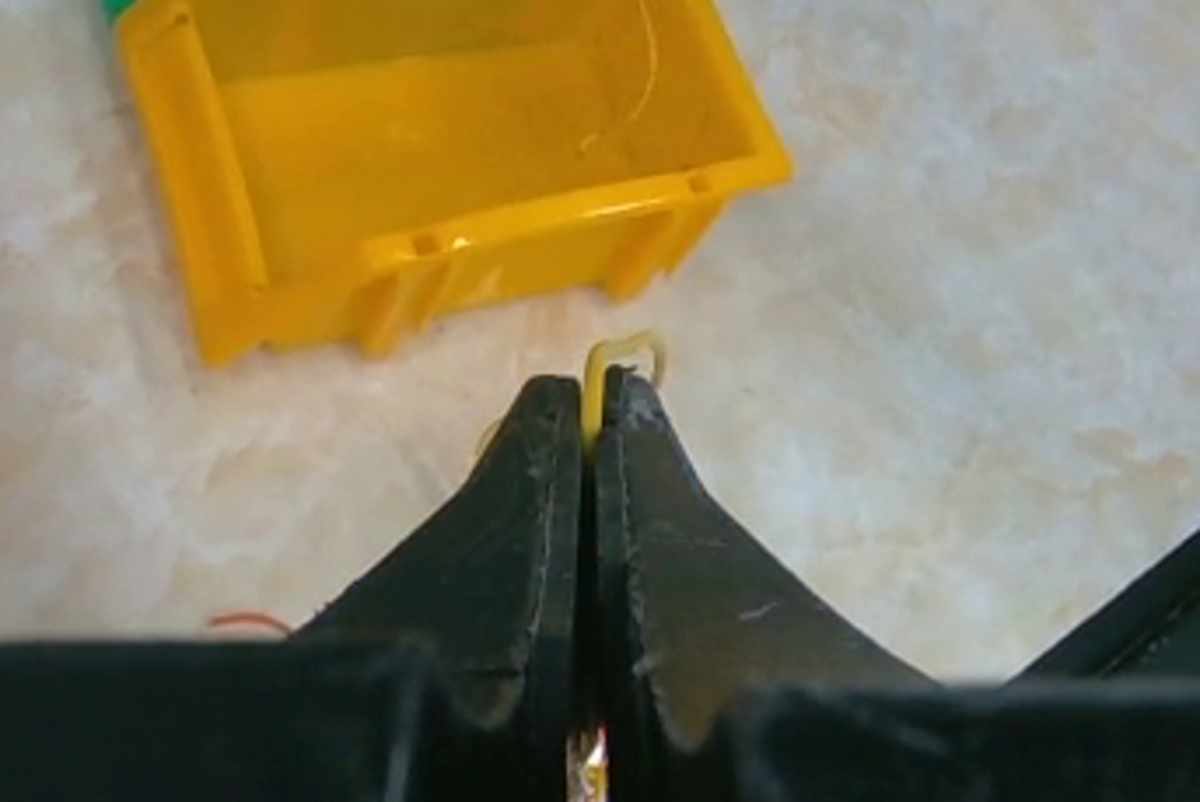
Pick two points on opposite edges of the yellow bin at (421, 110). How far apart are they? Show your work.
Actual span ≈ 18.0 cm
Edges: (159, 169), (725, 38)
Span in pixels = √((725 − 159)² + (169 − 38)²) = 581 px
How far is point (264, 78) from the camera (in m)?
0.466
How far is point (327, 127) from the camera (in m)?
0.468
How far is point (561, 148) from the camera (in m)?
0.495
